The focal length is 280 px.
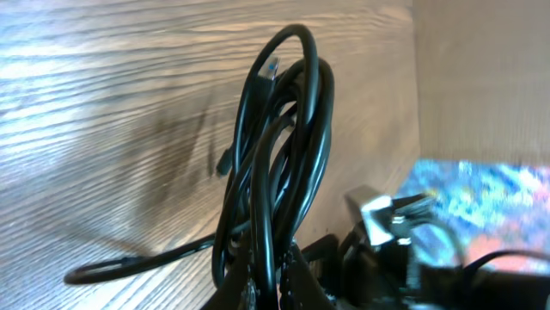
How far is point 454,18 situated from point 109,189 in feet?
2.738

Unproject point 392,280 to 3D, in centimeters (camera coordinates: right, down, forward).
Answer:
(9.5, 10.1, 22.5)

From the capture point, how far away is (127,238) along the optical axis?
21.3 cm

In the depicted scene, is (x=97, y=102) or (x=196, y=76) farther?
(x=196, y=76)

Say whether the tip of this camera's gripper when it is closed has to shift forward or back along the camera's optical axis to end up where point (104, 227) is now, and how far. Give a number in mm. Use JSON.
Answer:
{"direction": "forward", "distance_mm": 105}

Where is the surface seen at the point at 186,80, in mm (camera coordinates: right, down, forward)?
(-77, -65, 243)

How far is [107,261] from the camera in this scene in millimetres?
203

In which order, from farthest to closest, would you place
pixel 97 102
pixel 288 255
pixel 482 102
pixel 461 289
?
pixel 482 102 > pixel 461 289 > pixel 97 102 > pixel 288 255

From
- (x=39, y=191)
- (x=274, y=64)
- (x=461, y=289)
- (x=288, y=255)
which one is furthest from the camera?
(x=274, y=64)

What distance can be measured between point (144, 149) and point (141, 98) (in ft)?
0.129

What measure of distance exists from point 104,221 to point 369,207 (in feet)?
0.655

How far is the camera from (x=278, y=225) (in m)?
0.098

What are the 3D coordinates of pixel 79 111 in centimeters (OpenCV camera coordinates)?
(-13.1, -2.9, 18.4)

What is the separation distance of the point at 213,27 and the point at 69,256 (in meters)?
0.216

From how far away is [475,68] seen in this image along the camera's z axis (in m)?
0.706

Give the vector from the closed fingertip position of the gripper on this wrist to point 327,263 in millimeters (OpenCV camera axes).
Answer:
(53, 74, 184)

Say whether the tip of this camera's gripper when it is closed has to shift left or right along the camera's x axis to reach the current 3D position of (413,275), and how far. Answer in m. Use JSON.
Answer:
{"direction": "right", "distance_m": 0.114}

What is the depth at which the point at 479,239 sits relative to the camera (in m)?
0.854

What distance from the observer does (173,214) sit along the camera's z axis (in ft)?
0.789

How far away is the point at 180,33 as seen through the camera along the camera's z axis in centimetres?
23.5

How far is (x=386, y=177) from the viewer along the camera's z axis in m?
0.642

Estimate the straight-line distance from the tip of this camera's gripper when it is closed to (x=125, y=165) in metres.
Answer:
0.161

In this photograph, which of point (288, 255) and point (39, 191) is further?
point (39, 191)

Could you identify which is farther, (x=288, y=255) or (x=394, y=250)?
(x=394, y=250)

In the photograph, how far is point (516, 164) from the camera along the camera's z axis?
73.3 cm

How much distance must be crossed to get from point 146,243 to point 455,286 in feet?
0.840

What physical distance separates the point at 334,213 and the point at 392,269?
0.765ft
